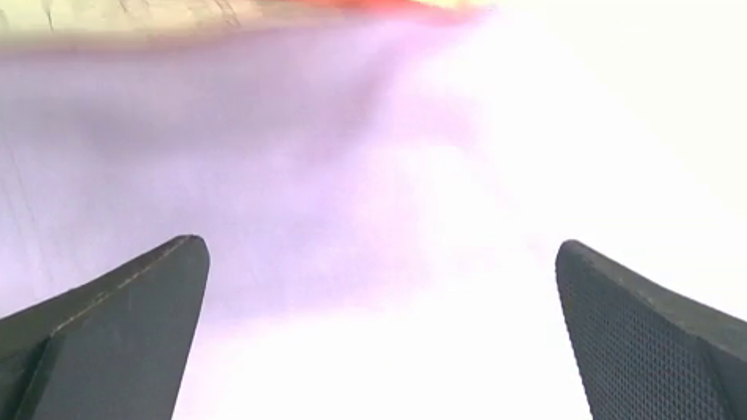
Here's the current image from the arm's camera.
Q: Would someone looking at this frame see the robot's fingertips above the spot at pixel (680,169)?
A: no
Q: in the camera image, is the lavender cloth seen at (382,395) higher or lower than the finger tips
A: lower
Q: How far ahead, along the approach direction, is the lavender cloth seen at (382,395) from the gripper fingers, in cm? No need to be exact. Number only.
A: 2
